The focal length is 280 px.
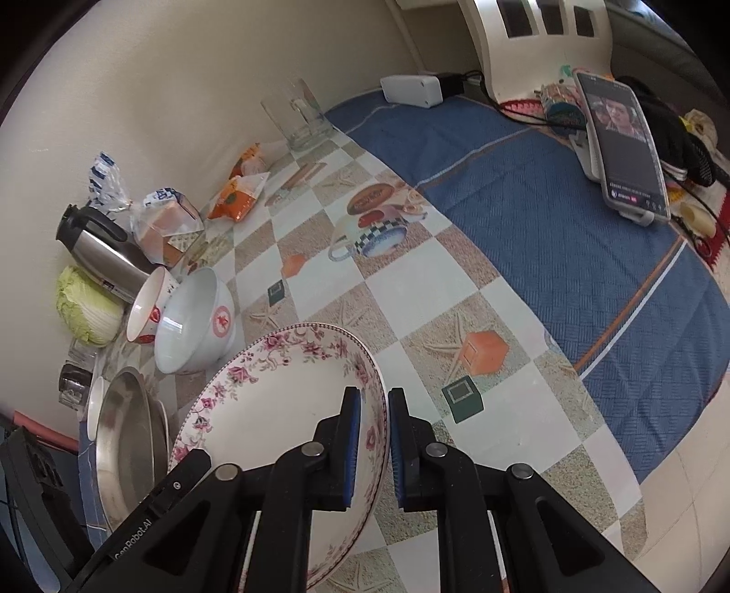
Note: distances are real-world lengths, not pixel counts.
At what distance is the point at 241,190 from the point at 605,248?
17.20 inches

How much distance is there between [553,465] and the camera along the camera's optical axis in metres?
0.119

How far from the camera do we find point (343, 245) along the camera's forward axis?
0.831 ft

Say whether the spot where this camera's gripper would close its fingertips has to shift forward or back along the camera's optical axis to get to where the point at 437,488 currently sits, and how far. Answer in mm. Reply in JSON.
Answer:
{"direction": "back", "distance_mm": 64}

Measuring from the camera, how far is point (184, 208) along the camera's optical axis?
38.2 centimetres

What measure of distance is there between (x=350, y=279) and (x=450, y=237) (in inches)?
3.51

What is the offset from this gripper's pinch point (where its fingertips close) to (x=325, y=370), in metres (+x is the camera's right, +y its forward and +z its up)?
(-0.031, 0.054, 0.004)

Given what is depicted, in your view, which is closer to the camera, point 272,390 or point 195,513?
point 195,513

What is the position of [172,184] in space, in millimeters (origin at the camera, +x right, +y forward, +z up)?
(-419, 432, 290)

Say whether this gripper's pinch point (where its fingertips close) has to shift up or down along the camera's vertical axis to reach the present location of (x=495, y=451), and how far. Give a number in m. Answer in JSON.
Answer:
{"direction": "down", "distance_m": 0.038}

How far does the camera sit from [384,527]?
140 mm

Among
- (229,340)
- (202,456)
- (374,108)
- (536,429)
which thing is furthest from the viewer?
(374,108)

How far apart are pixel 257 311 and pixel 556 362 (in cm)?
26.0

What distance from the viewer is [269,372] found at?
204mm

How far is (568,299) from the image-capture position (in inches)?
6.04

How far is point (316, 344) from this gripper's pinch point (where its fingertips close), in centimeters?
7.0

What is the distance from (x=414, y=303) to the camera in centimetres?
19.9

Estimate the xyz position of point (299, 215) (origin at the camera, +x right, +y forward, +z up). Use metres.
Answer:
(-0.082, 0.306, 0.124)

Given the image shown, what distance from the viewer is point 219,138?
0.413m

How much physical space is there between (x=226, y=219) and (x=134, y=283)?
25.5cm

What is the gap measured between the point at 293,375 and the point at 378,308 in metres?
0.080

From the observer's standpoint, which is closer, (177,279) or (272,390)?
(272,390)

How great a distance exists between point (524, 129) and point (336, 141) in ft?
0.901

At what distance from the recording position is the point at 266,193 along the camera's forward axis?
0.376 metres

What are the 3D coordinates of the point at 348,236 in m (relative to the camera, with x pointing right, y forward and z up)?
(-0.020, 0.256, 0.080)

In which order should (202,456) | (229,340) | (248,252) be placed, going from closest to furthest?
(202,456), (229,340), (248,252)

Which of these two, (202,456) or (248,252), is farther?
(248,252)
